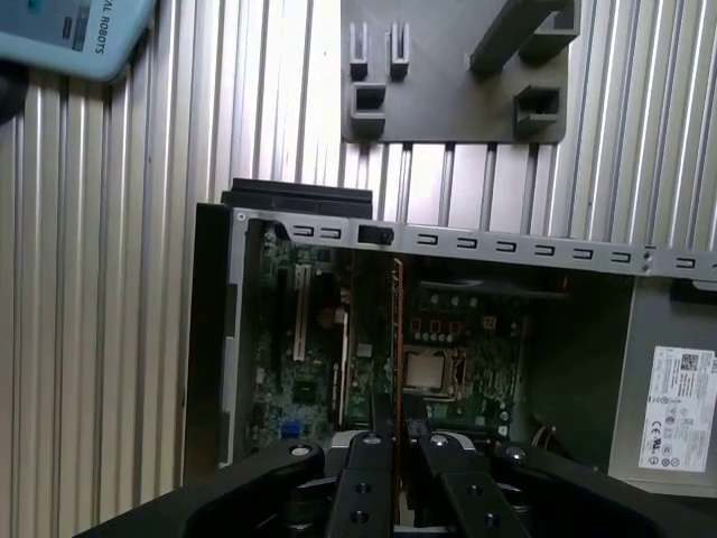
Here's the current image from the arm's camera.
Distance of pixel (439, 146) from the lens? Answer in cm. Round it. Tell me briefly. In camera coordinates, pixel (439, 146) has a depth of 41 cm.
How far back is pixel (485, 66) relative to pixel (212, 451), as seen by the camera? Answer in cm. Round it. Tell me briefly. The depth of pixel (485, 66) exceeds that of pixel (212, 451) by 13 cm.
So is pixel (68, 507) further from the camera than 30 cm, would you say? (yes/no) yes
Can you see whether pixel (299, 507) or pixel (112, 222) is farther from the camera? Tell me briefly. Comparing pixel (112, 222) and pixel (299, 507), the more distant object is pixel (112, 222).
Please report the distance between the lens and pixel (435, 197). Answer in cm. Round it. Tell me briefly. The distance between the lens and pixel (435, 197) is 41 cm.
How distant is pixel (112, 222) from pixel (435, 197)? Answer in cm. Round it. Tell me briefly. The distance from pixel (435, 197) to pixel (112, 222) is 30 cm.
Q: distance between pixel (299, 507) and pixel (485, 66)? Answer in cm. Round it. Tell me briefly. The distance from pixel (299, 507) to pixel (485, 66) is 39 cm.
